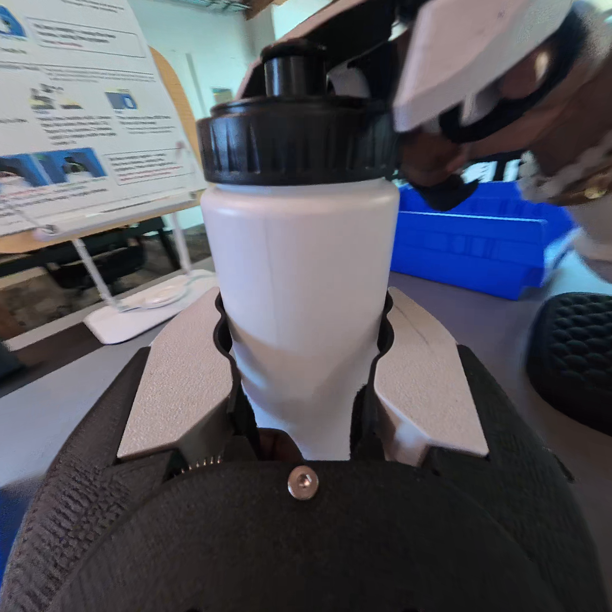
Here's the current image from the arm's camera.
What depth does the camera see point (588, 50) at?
Approximately 4.3 in.
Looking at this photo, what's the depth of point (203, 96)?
Approximately 166.4 in.
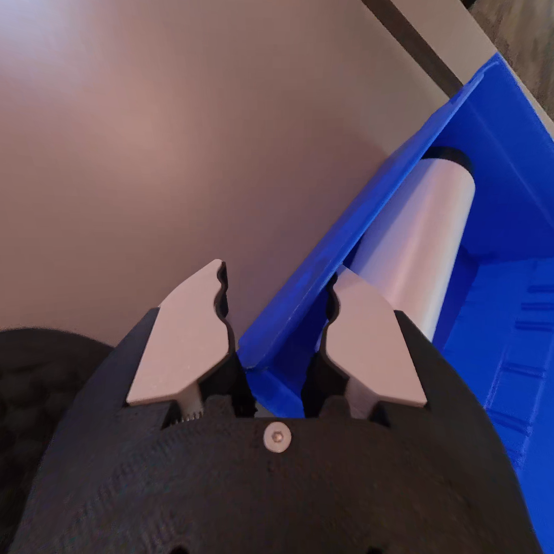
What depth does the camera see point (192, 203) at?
Approximately 7.1 in.
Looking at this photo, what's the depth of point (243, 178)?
Approximately 7.8 in.
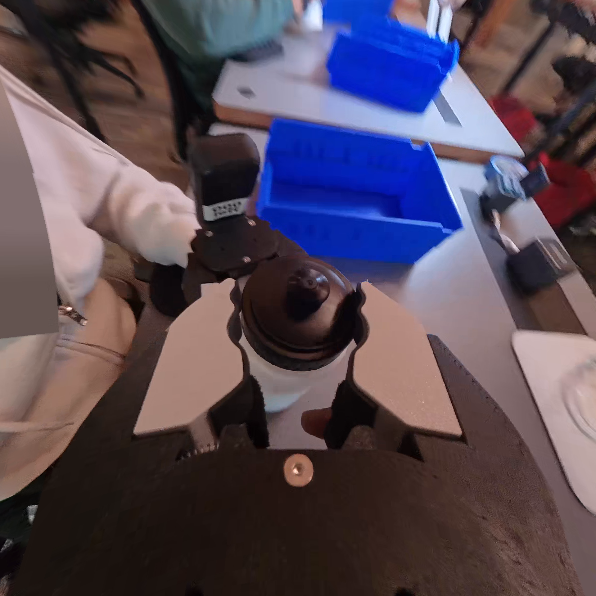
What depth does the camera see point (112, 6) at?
Approximately 65.3 in.
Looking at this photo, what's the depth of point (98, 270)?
Approximately 10.9 in.
